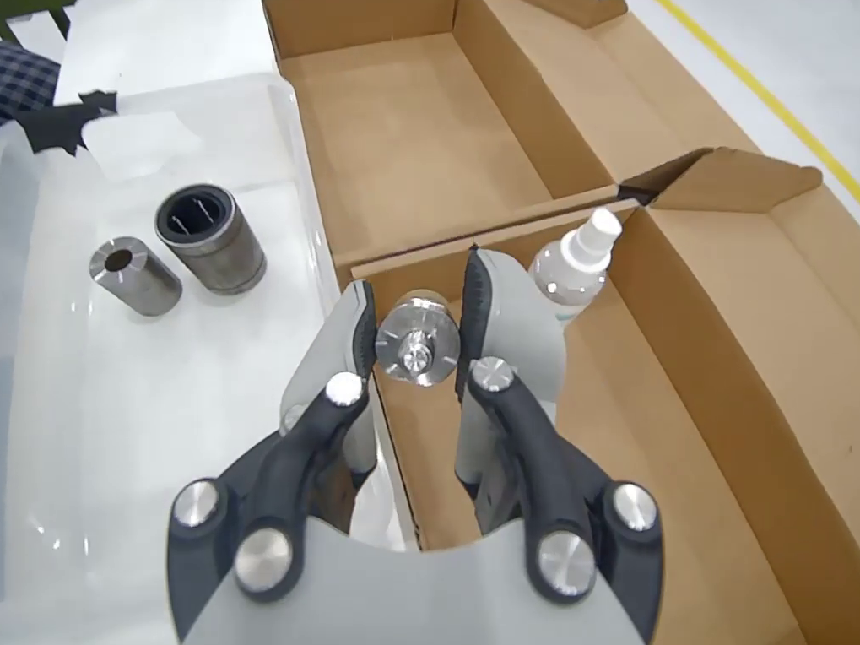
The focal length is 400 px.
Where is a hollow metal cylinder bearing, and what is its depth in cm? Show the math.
Position in the image: (220, 245)
Opposite edges: (174, 193), (257, 282)
Apparent size = sqrt((257 - 174)^2 + (282 - 193)^2) = 122 px
Real size ≈ 8.3 cm
Depth = focal length * real size / apparent size = 400 * 8.3 / 122 = 27.2 cm
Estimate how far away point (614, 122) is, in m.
0.35
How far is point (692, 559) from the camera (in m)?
0.24
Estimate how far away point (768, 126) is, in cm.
143.5
